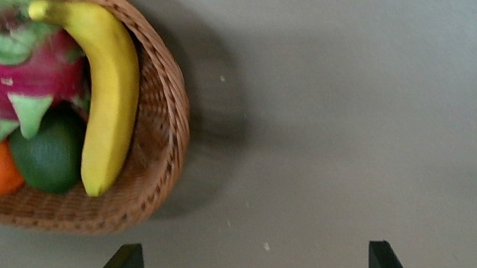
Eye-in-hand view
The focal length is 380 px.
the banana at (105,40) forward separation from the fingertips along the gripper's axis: 166mm
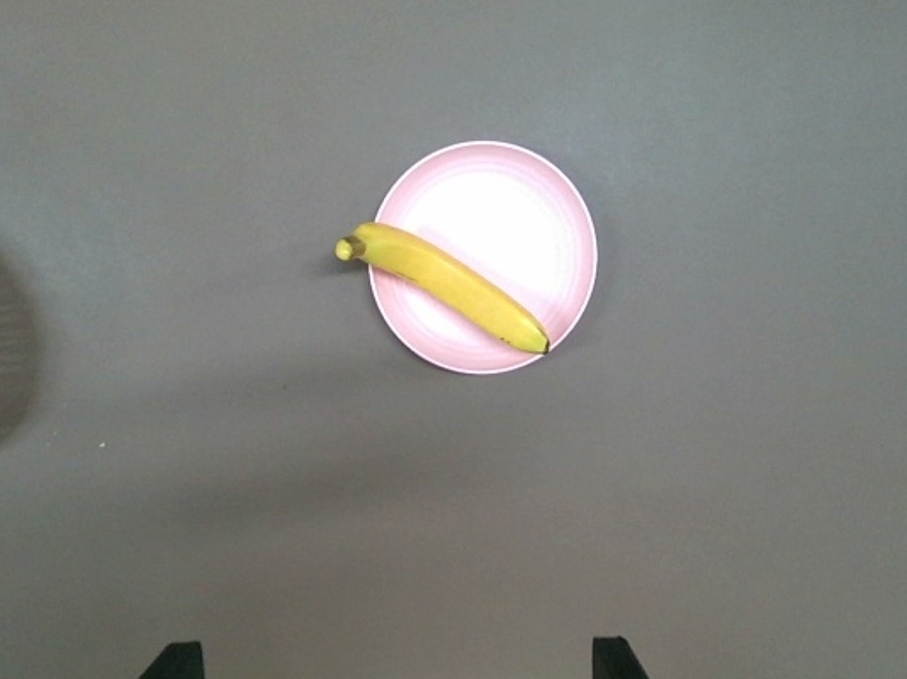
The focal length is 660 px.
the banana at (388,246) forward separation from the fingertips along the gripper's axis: 381mm
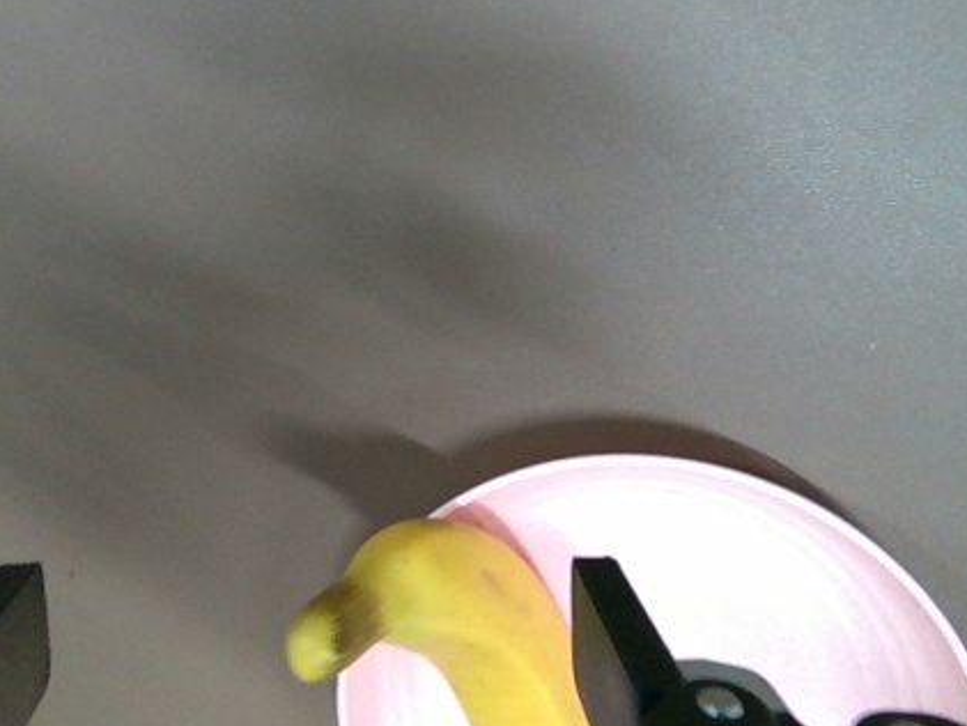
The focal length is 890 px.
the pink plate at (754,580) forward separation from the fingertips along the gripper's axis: 98mm
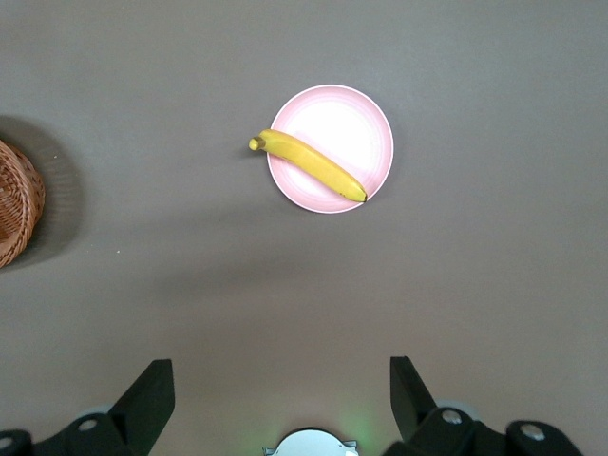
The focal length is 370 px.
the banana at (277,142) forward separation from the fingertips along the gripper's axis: 386mm
